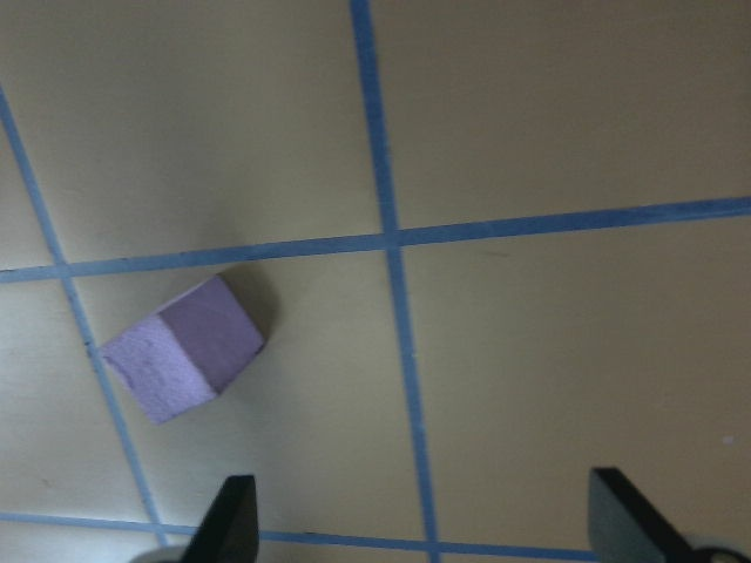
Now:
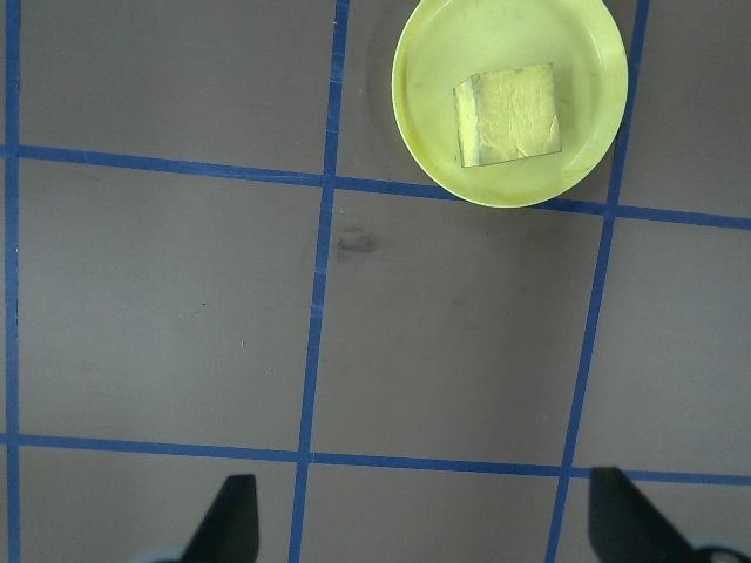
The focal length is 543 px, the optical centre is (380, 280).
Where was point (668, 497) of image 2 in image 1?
out of view
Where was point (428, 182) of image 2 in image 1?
out of view
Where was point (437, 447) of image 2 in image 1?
out of view
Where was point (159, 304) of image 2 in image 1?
[606, 401]
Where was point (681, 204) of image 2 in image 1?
out of view
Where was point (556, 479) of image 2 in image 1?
out of view
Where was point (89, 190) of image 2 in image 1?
[498, 271]
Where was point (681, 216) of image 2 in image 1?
out of view
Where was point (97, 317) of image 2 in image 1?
[524, 422]
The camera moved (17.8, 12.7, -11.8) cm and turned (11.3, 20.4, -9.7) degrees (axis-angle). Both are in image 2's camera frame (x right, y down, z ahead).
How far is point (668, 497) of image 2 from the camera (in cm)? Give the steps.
Match in image 1: out of view, so can't triangulate
Depth by eye: about 50.7 cm
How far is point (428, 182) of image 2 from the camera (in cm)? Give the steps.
Match in image 1: out of view, so can't triangulate
Depth by eye: about 43.9 cm
